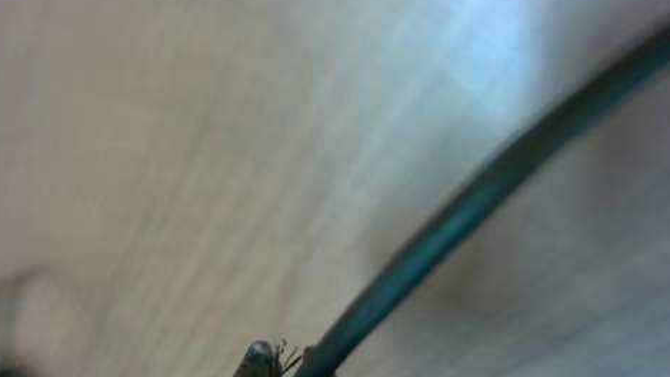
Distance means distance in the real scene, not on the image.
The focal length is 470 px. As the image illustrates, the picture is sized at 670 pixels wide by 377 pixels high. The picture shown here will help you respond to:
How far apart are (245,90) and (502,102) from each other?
0.074m

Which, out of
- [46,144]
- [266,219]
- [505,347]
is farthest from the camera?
[46,144]

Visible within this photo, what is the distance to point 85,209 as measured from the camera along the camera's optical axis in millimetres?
190

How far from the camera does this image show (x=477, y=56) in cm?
11.3

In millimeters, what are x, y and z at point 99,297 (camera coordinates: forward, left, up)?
(200, 107, -49)

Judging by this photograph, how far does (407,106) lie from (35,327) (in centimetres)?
23.0

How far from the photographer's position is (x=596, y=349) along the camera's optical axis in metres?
0.117

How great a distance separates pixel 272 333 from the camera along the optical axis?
0.528 ft

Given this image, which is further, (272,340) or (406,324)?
(272,340)

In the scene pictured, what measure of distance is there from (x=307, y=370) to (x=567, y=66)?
0.277 ft

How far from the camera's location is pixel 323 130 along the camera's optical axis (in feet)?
0.440

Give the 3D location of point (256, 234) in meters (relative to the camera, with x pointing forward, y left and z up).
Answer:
(0.153, 0.026, -0.016)

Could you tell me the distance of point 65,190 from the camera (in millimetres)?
193

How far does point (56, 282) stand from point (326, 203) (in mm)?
157

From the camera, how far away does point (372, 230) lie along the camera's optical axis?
0.135 m

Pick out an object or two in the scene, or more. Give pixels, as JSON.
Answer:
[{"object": "dark strand", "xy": [487, 187]}]

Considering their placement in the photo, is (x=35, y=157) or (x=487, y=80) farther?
(x=35, y=157)

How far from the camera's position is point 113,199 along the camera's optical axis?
0.592ft
